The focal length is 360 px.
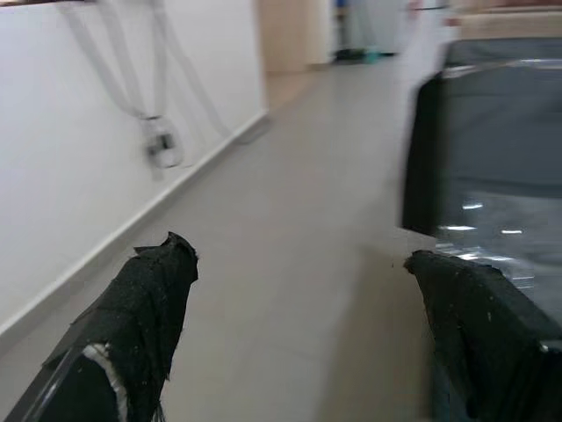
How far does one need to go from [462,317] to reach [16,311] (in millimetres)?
1270

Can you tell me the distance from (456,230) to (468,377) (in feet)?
0.609

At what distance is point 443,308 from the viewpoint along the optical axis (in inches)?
3.44

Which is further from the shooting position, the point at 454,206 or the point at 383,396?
the point at 383,396

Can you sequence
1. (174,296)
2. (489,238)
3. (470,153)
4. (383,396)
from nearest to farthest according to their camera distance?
(174,296), (489,238), (470,153), (383,396)

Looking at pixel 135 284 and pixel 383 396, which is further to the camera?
pixel 383 396

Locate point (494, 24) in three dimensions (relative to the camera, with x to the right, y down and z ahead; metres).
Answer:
(0.557, -0.497, 0.932)

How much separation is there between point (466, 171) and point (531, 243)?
102 millimetres

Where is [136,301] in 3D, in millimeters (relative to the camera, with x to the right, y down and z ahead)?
(-28, 17, 68)

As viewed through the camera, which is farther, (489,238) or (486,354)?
(489,238)

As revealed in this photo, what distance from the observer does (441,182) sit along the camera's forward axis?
11.94 inches

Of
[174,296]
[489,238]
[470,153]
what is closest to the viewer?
[174,296]

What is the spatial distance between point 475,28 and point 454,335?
43.99 inches

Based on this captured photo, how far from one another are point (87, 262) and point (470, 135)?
48.36 inches

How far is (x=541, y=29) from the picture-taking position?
908 millimetres

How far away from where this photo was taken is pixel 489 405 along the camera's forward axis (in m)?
0.069

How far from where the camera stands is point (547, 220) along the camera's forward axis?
237mm

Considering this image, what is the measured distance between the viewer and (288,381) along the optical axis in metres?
0.866

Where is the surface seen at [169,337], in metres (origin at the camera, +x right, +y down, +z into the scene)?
(-0.025, 0.028, 0.080)

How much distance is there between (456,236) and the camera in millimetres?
237

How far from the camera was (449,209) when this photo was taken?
264 mm

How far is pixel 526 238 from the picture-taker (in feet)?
0.735
